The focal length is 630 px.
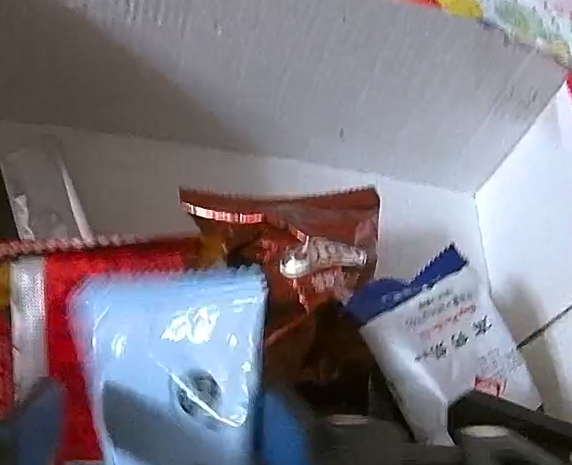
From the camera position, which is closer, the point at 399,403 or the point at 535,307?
the point at 399,403

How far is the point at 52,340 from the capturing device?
0.181m

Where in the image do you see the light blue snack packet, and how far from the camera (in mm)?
[180,378], 128 mm

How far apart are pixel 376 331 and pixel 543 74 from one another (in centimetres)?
15.3

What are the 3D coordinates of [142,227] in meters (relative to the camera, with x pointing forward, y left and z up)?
(0.271, 0.063, 0.002)

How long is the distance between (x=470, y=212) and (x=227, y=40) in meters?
0.165

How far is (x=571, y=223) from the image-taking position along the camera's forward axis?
25.5 centimetres

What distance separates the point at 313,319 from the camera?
0.200 metres

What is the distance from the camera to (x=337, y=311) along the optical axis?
203 millimetres

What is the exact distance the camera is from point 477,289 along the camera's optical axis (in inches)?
8.63

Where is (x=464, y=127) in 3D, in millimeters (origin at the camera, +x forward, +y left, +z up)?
(298, -89, 51)

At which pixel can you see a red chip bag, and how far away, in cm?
[7, 319], 18.3 cm

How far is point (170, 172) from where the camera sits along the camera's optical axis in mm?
290

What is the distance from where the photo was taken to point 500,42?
254 mm

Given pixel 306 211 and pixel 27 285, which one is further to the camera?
pixel 306 211

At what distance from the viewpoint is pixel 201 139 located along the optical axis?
0.298 m

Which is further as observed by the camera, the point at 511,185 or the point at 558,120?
the point at 511,185

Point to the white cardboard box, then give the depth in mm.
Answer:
(250, 60), 262 mm

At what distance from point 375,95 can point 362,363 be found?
0.433 ft

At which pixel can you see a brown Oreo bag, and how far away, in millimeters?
[300, 244], 212 millimeters

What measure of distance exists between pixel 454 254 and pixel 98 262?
0.132 m
